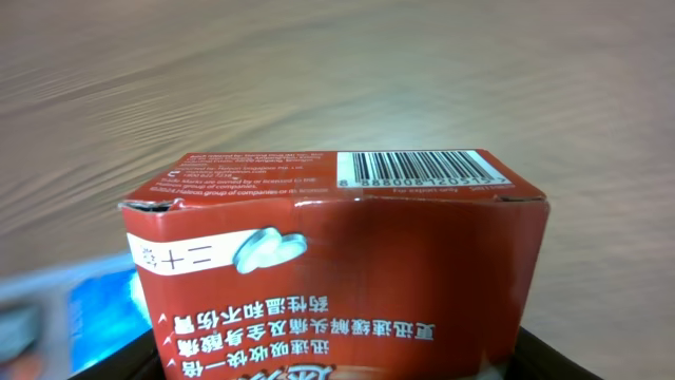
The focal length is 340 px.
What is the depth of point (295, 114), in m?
0.35
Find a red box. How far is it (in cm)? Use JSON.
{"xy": [335, 263], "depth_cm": 6.3}
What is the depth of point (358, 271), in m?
0.06
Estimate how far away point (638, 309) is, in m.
0.27
